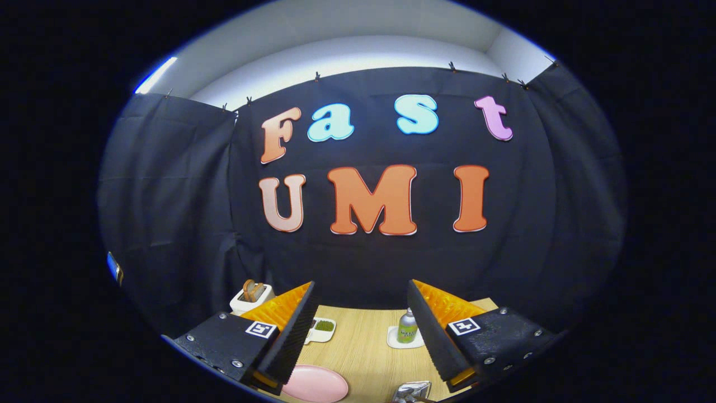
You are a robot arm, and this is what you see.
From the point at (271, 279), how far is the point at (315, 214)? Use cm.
59.7
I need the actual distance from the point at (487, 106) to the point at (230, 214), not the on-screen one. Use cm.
149.9
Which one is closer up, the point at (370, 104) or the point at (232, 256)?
point at (370, 104)
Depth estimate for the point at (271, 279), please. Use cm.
92.7
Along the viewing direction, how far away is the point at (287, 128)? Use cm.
76.7
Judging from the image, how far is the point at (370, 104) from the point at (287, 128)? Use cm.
42.0
